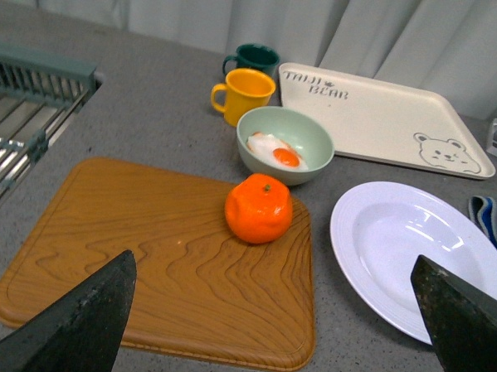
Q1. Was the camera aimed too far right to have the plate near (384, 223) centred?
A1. no

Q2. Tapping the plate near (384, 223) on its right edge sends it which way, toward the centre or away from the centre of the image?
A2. toward the centre

